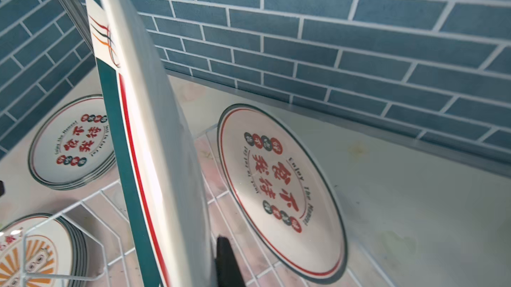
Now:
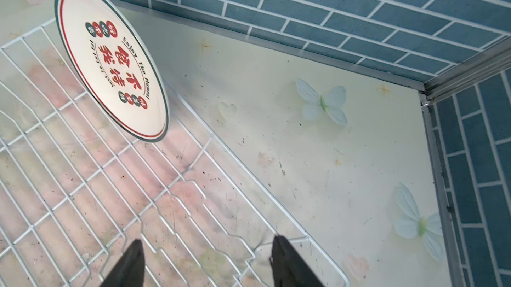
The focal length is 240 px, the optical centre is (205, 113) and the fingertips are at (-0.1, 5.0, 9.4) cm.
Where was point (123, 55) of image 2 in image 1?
[283, 172]
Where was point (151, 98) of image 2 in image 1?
[312, 225]
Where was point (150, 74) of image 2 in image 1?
[318, 203]
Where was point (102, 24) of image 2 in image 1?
[265, 138]
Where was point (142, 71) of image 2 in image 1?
[306, 196]
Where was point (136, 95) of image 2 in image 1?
[288, 213]
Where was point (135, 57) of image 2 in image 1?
[301, 180]
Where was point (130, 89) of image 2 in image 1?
[281, 204]
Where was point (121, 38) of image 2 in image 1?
[286, 157]
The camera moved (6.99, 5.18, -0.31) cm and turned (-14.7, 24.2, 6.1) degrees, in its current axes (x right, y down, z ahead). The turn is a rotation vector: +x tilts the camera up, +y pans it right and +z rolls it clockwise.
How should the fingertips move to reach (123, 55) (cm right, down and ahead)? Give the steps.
Same point in image 1: (283, 172)
Lens distortion: small
With the camera's turn undone = (283, 172) rotated by (14.7, -24.2, -6.1) degrees = (180, 105)
Shift in x = 180 - 123 = 57 px
Pixels from centre = 180 - 205 = -25 px
Depth = (focal length * move right - pixels from centre * move ahead) / shift = (240 * 6.99 - (-25) * (-0.31)) / 57 = (1677.6 - 7.75) / 57 = 1669.85 / 57 = 29.3 cm
Right of the camera ≈ -10.0 cm
Down from the camera ≈ -6.6 cm
From the fingertips = (right, down, depth) - fingertips = (-10.0, -6.6, 29.3) - (-0.1, 5.0, 9.4) = (-9.9, -11.6, 19.9) cm
Between the fingers? no
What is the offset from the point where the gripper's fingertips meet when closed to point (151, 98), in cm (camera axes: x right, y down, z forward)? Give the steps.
Same point in image 1: (312, 225)
Lens distortion: small
With the camera's turn undone = (312, 225) rotated by (14.7, -24.2, -6.1) degrees = (207, 145)
Shift in x = 207 - 151 = 56 px
Pixels from centre = 207 - 205 = 2 px
Depth = (focal length * move right - pixels from centre * move ahead) / shift = (240 * 6.99 - 2 * (-0.31)) / 56 = (1677.6 - (-0.62)) / 56 = 1678.22 / 56 = 30.0 cm
Right of the camera = (x - centre x) * depth / focal length = (151 - 205) * 30.0 / 240 = -6.8 cm
Down from the camera = (y - centre y) * depth / focal length = (98 - 113) * 30.0 / 240 = -1.9 cm
From the fingertips = (right, down, depth) - fingertips = (-6.8, -1.9, 30.0) - (-0.1, 5.0, 9.4) = (-6.7, -6.9, 20.6) cm
Between the fingers? no
